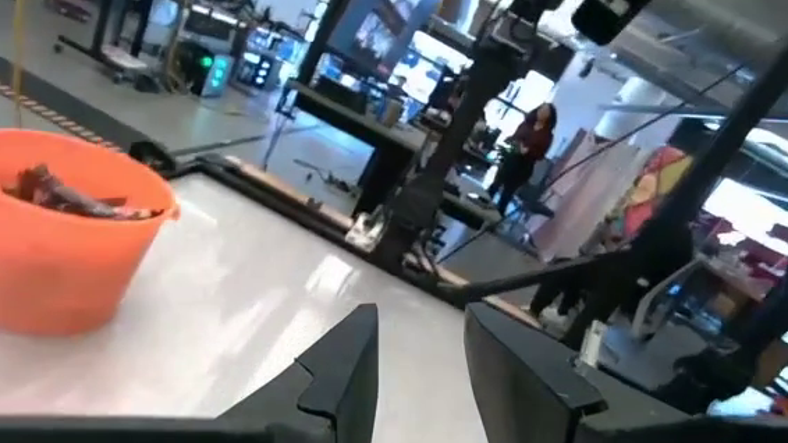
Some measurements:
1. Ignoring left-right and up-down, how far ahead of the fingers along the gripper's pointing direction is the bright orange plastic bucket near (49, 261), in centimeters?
approximately 19.9 centimeters
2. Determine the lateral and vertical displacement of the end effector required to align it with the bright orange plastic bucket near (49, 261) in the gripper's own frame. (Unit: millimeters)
left by 245 millimeters, then down by 59 millimeters
